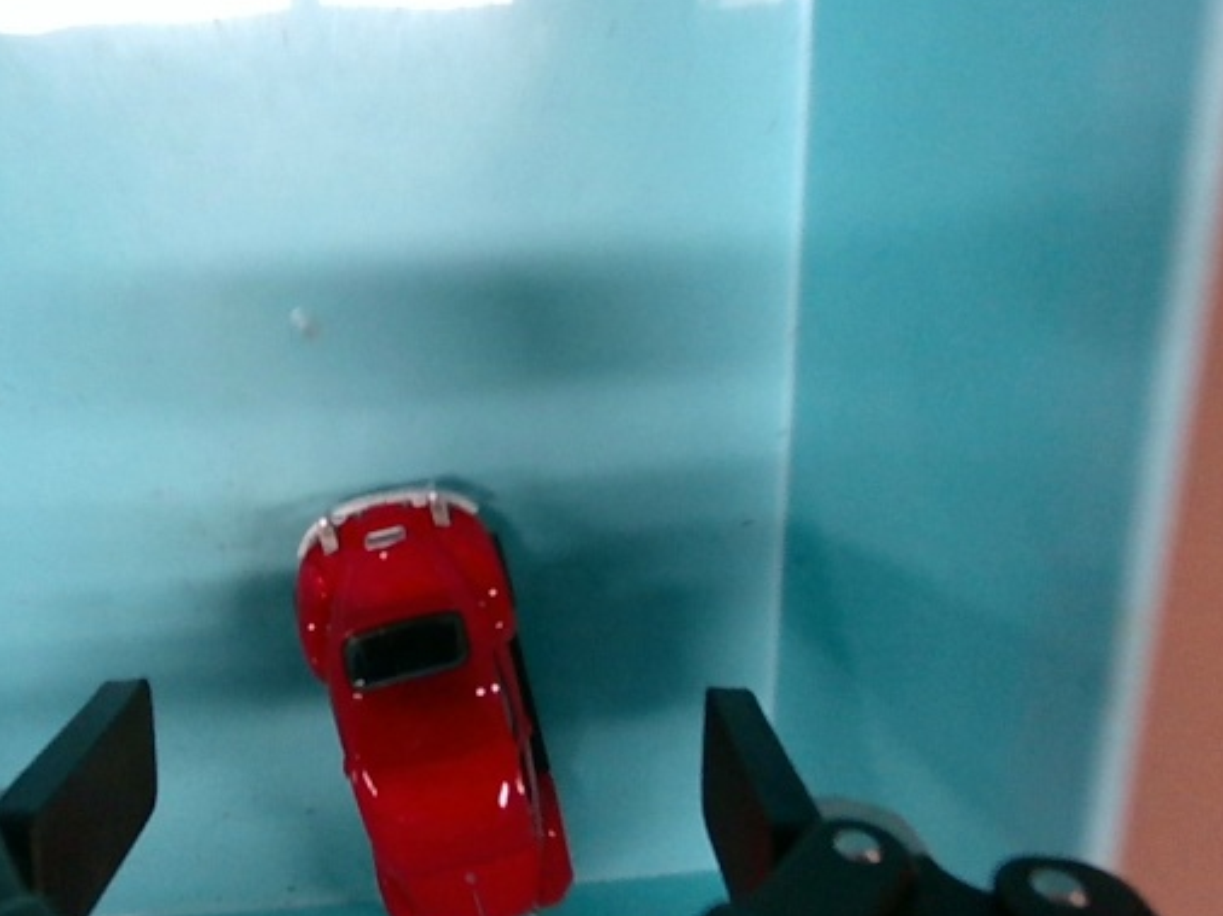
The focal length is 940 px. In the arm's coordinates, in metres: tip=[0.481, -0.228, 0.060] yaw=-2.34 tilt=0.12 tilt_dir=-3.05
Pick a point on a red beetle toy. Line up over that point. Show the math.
Red beetle toy: at (438, 779)
Spot straight below the gripper: (433, 650)
Error right in the picture ≈ 0.000 m
Error up in the picture ≈ -0.028 m
Picture right, in the arm's axes = (cos(yaw), sin(yaw)) = (cos(-2.34), sin(-2.34)) = (-0.696, -0.718)
Picture up, in the arm's axes = (-sin(yaw), cos(yaw)) = (0.718, -0.696)
Move = error right · picture right + error up · picture up = 0.000 · (-0.696, -0.718) + (-0.028) · (0.718, -0.696) = (-0.020, 0.019) m
Goal = tip + move = (0.481, -0.228) + (-0.020, 0.019) = (0.461, -0.209) m
Distance to move = √((-0.020)² + 0.019²) = 0.028 m
Lined up before the move (within 0.02 m)? 0.028 ≥ 0.02, so no
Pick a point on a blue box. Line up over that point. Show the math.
Blue box: at (977, 274)
Spot straight below the gripper: (433, 650)
Error right in the picture ≈ 0.090 m
Error up in the picture ≈ 0.075 m
Picture right, in the arm's axes = (cos(yaw), sin(yaw)) = (cos(-2.34), sin(-2.34)) = (-0.696, -0.718)
Picture up, in the arm's axes = (-sin(yaw), cos(yaw)) = (0.718, -0.696)
Move = error right · picture right + error up · picture up = 0.090 · (-0.696, -0.718) + 0.075 · (0.718, -0.696) = (-0.009, -0.117) m
Goal = tip + move = (0.481, -0.228) + (-0.009, -0.117) = (0.472, -0.345) m
Distance to move = √((-0.009)² + (-0.117)²) = 0.117 m
Lined up before the move (within 0.02 m)? 0.117 ≥ 0.02, so no
